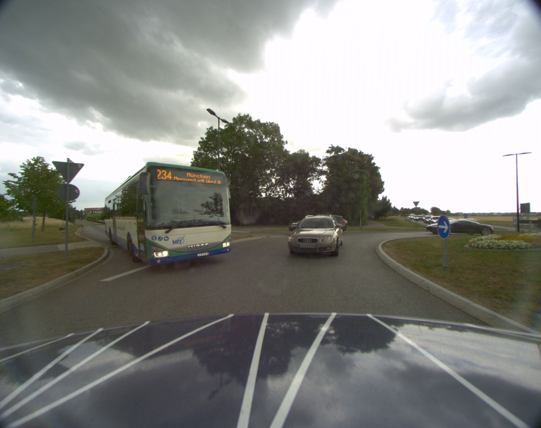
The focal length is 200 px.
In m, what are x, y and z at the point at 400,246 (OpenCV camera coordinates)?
(5.99, 1.49, 9.27)

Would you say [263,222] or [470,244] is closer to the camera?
[470,244]

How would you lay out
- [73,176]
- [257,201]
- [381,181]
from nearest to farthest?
[73,176]
[257,201]
[381,181]

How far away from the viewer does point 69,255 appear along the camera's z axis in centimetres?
859

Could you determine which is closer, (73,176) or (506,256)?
(506,256)

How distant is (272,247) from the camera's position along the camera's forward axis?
375 inches

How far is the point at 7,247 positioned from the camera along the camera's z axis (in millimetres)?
10560

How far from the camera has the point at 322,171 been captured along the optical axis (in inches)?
1495

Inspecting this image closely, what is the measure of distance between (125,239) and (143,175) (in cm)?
338

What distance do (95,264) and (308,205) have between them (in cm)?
2495

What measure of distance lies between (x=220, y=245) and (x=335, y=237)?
405 centimetres

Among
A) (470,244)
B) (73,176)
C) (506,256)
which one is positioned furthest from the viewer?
(470,244)

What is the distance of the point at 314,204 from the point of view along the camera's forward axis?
98.4ft

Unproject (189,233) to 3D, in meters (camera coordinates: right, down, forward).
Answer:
(-2.19, 0.52, 5.31)

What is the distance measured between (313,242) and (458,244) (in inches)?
231

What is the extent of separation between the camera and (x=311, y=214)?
29.1 meters

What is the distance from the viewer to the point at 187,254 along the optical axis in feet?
17.6

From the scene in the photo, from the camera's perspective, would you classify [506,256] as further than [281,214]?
No

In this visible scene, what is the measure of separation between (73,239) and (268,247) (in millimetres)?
14229

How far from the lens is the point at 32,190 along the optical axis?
14.5 m

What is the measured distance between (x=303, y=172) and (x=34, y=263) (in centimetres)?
3563

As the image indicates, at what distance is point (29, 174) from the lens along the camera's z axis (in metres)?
14.5

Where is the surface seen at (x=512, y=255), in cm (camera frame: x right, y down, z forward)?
(652, 113, 548)
